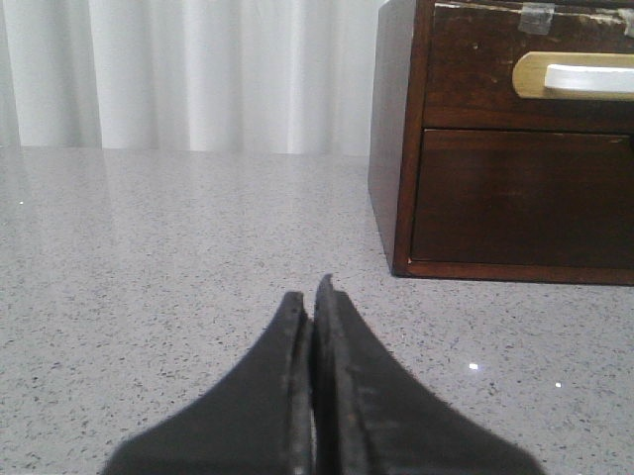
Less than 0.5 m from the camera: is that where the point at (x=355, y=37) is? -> no
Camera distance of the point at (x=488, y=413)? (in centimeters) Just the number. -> 23.8
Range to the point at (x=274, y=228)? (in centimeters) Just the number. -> 46.8
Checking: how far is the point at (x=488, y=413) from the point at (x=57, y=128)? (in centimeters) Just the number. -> 77.5
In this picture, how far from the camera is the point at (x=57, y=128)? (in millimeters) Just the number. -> 783
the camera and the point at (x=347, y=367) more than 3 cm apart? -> yes
